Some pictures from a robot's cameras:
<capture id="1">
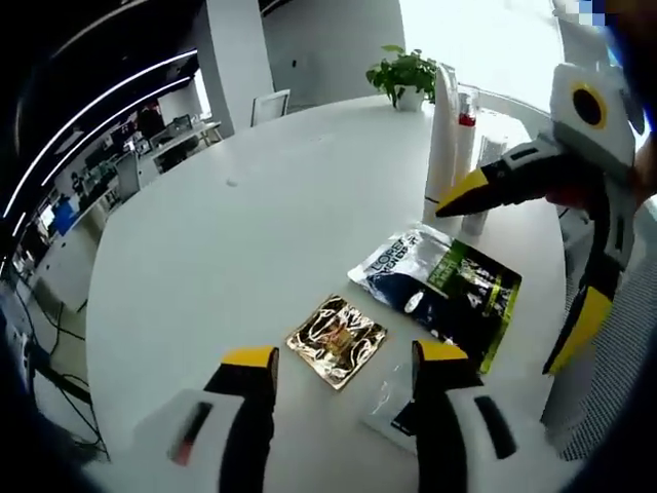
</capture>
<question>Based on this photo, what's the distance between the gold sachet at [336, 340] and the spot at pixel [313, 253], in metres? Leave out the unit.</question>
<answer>0.104</answer>
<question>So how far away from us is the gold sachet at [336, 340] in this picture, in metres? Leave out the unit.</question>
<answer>0.164</answer>
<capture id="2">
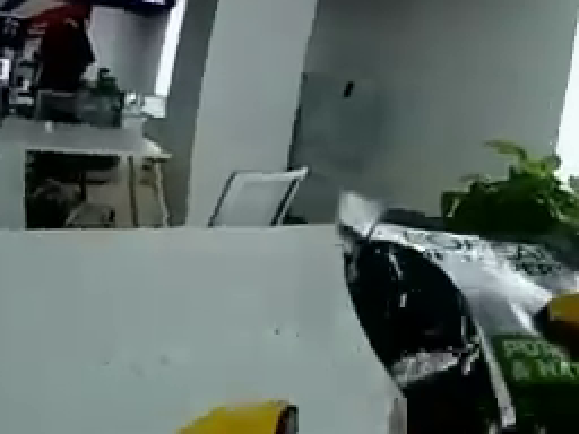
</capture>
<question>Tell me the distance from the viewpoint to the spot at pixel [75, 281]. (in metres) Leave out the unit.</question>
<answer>0.813</answer>
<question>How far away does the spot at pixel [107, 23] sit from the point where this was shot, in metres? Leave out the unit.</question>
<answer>5.808</answer>
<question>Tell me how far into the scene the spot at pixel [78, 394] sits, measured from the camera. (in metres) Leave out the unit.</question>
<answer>0.511</answer>
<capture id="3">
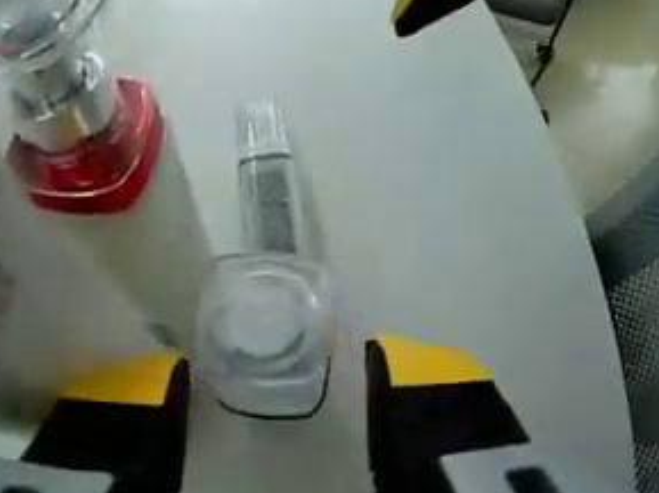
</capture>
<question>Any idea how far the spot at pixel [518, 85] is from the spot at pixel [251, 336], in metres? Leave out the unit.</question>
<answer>0.282</answer>
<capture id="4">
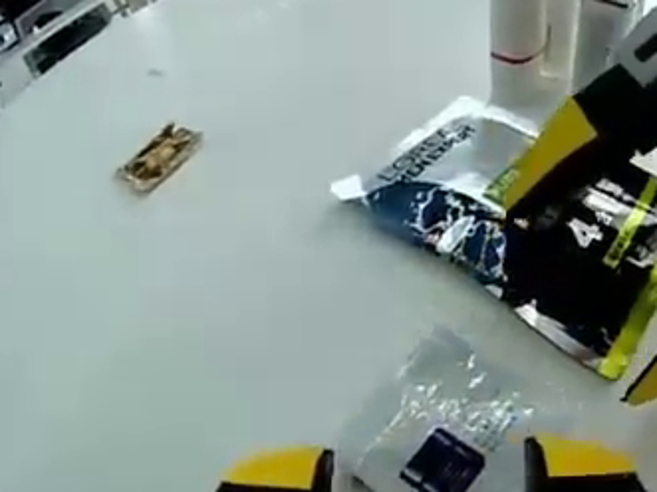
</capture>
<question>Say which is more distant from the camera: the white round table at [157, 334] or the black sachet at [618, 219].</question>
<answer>white round table</answer>
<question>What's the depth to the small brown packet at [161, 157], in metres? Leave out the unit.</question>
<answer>0.293</answer>
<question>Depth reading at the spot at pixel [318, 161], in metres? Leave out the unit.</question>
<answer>0.242</answer>
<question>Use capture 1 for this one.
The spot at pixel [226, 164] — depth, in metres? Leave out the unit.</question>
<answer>0.528</answer>
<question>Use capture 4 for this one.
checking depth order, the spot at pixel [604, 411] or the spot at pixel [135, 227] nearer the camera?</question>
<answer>spot at pixel [604, 411]</answer>
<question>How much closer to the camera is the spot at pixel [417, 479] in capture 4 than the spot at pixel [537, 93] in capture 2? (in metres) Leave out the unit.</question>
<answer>2.301</answer>
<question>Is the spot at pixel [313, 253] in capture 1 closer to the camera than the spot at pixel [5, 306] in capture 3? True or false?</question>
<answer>false</answer>
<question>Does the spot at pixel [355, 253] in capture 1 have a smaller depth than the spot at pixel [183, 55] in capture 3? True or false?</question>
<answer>true</answer>
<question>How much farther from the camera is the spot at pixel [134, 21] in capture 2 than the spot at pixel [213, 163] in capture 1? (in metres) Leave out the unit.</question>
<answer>5.446</answer>
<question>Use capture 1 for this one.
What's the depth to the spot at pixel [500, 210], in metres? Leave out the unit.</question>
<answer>0.253</answer>
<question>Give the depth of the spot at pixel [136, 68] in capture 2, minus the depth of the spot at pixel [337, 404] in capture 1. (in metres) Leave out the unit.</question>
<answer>6.039</answer>
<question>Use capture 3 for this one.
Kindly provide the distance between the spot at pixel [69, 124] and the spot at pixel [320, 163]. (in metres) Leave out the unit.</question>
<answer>0.184</answer>
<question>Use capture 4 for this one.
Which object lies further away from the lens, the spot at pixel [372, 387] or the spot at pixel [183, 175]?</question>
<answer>spot at pixel [183, 175]</answer>
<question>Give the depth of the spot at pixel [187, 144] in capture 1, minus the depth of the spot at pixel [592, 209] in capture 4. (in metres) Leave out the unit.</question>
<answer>2.163</answer>
